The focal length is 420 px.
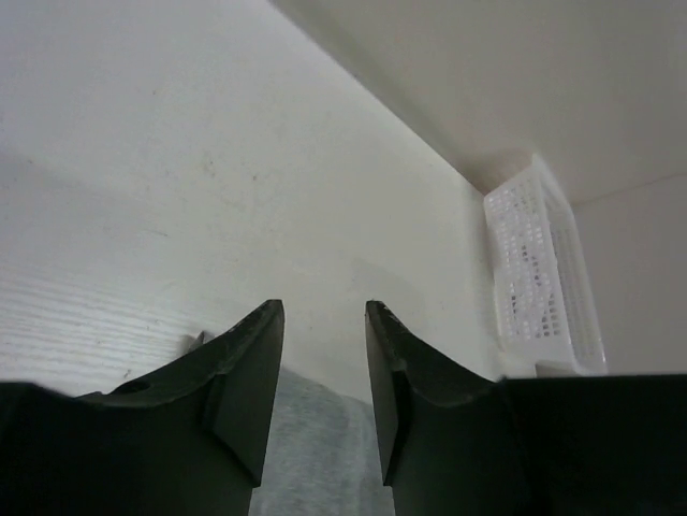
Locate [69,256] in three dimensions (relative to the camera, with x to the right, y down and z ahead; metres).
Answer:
(-0.142, -0.004, 0.221)

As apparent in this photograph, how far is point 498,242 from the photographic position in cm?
68.3

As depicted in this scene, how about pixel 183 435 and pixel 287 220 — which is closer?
pixel 183 435

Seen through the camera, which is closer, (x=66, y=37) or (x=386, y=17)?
(x=66, y=37)

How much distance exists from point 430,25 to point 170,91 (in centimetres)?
31.4

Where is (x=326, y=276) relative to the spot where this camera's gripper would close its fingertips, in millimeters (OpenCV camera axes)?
(-3, -5, 224)

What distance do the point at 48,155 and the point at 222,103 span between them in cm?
14.0

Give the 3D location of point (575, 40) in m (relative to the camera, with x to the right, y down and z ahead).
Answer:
(0.274, -0.255, 0.472)

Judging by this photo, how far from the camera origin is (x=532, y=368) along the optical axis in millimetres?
731

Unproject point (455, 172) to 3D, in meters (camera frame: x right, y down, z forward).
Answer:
(0.192, -0.146, 0.667)

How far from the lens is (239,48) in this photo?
0.36 meters

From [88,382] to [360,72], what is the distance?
44.6 centimetres

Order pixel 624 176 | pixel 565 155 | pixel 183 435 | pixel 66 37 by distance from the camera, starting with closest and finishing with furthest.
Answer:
1. pixel 183 435
2. pixel 66 37
3. pixel 565 155
4. pixel 624 176

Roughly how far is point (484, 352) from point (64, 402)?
0.61 meters

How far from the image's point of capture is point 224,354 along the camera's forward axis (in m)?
0.09

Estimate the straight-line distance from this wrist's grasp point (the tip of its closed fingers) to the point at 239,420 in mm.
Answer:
64

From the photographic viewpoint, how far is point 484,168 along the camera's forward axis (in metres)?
0.71

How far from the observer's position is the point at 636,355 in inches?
27.70

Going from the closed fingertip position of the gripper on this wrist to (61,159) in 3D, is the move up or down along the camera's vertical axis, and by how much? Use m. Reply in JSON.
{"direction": "up", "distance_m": 0.074}

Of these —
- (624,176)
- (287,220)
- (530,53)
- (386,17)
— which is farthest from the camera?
(624,176)

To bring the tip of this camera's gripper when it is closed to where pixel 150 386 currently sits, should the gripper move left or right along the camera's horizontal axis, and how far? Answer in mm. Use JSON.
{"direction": "left", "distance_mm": 28}

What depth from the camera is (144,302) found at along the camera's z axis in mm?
245

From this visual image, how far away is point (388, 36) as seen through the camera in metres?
0.48

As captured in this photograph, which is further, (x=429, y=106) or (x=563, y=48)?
(x=429, y=106)

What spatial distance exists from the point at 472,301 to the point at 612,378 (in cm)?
59.5

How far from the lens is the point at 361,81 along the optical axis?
51.0cm

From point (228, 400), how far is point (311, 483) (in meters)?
0.26
